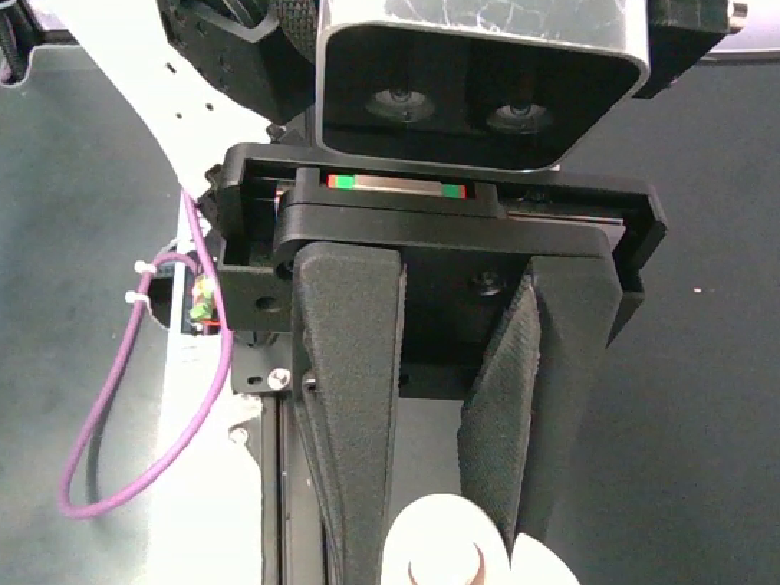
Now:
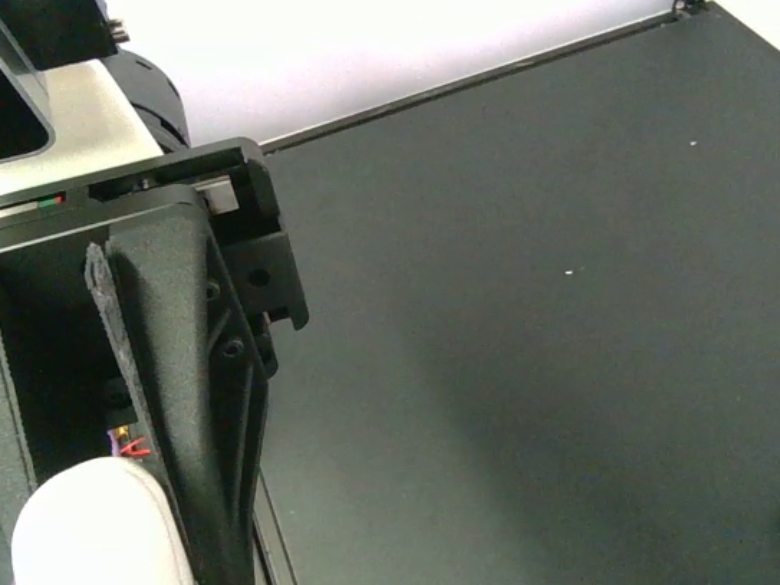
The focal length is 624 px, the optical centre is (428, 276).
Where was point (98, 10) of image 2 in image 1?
moved
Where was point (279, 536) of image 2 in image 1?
hidden
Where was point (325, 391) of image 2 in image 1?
hidden
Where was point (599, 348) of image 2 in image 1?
[708, 376]
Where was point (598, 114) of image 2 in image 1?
[771, 135]
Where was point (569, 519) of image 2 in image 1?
[631, 535]
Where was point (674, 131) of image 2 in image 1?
out of view
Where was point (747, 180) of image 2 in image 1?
out of view
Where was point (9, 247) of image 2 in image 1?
moved
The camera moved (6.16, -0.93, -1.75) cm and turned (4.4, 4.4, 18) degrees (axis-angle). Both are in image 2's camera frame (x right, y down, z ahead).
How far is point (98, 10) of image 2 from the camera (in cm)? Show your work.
Match in image 1: it moved, so can't triangulate
Depth ≈ 11.6 cm
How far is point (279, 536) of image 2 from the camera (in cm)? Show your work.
Match in image 1: hidden, so can't triangulate
Depth ≈ 44.6 cm
